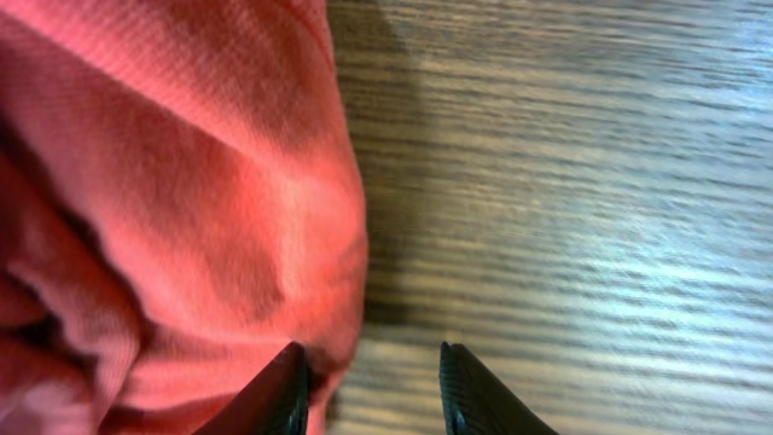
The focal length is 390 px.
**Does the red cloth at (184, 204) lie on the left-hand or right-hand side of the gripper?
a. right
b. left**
b.

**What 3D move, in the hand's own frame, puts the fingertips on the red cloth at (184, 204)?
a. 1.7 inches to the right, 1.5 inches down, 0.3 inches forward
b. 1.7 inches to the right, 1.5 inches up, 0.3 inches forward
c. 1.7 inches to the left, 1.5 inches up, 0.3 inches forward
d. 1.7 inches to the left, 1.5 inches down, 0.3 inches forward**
c.

